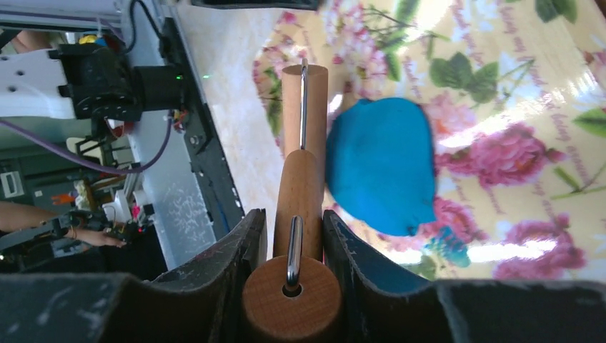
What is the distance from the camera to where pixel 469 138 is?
0.159m

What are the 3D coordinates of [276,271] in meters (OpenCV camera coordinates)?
(-0.007, 0.026, 0.081)

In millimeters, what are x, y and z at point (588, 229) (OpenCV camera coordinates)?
(121, 24, 130)

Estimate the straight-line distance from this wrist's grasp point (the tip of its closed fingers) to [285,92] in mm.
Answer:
93

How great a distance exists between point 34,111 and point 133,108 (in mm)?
100

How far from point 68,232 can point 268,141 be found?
30.68 inches

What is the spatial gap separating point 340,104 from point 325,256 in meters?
0.158

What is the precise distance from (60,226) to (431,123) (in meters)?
0.955

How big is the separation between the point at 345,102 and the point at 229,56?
0.624 feet

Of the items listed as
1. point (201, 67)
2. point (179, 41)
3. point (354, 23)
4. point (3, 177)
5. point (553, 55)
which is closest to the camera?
point (553, 55)

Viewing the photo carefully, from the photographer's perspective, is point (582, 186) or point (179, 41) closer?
point (582, 186)

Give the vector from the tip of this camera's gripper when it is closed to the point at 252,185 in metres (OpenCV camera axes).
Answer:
(-0.057, -0.006, 0.226)

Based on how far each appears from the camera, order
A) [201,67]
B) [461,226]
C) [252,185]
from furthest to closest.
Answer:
[201,67] > [252,185] > [461,226]

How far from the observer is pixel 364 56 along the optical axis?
0.660 ft

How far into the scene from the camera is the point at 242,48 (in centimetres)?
32.5

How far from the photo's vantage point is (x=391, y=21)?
0.593ft

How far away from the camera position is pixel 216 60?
0.379 metres

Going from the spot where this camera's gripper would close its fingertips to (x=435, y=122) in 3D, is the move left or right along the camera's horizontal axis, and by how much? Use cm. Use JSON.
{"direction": "right", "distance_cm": 7.8}

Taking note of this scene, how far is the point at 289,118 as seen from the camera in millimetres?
203

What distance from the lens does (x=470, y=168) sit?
0.162 metres

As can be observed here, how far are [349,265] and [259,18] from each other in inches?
10.76

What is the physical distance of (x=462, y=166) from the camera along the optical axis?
0.166 m

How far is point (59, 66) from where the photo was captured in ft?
1.143

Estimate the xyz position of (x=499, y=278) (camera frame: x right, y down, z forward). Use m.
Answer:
(0.104, 0.056, 0.163)

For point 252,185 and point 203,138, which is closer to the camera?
point 252,185

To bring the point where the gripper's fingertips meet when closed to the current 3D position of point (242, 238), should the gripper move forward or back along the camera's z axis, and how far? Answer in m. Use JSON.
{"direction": "back", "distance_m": 0.048}

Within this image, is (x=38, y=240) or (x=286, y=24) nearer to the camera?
(x=286, y=24)
